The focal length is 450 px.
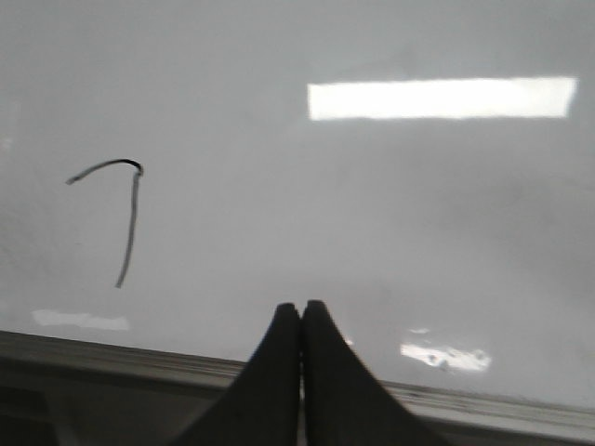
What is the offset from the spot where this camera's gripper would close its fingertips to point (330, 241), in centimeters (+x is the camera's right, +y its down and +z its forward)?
(2.0, -1.2, 19.9)

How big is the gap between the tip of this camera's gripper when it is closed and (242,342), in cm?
20.7

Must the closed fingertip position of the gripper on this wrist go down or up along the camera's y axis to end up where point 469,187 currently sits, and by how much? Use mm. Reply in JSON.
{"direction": "up", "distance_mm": 49}

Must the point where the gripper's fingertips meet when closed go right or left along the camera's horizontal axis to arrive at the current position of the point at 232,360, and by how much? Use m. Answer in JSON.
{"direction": "left", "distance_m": 0.047}

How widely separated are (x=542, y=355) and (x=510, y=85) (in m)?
0.18

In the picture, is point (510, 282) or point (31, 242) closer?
point (510, 282)

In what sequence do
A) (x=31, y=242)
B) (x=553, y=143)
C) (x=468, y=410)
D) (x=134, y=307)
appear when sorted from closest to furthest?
(x=468, y=410)
(x=553, y=143)
(x=134, y=307)
(x=31, y=242)

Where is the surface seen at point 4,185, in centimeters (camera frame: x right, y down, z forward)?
(-24.6, -2.3, 38.0)

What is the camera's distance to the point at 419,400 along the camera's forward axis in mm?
279

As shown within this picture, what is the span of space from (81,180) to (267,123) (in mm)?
157

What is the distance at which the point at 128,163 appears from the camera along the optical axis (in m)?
0.36

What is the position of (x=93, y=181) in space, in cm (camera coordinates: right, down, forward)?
(-16.5, -2.5, 36.4)

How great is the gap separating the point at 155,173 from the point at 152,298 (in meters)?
0.10

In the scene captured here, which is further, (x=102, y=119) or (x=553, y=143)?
(x=102, y=119)

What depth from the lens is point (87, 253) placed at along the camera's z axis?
35.0 centimetres

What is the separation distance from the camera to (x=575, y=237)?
286 millimetres

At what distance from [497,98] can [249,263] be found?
0.21 meters

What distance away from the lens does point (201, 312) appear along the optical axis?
1.056ft

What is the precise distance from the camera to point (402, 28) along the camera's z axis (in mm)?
344

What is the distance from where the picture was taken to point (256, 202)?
1.095 ft

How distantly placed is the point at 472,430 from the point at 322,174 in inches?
7.40

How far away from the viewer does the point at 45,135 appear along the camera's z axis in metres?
0.39

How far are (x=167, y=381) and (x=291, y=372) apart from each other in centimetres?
26.0

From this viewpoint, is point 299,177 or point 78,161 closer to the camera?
point 299,177

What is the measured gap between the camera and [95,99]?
38.4 cm

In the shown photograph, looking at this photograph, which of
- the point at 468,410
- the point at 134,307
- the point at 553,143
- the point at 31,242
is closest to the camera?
the point at 468,410

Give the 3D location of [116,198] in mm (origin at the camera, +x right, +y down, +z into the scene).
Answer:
(-144, -12, 357)
